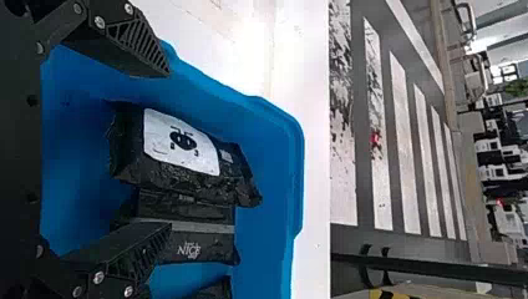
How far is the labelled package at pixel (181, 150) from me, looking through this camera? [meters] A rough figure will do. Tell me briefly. The range from the camera to the labelled package at pixel (181, 150) is 0.23 meters.
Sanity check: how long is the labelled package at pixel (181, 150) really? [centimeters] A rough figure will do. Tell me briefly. Judging from the image, the labelled package at pixel (181, 150) is about 13 centimeters long.
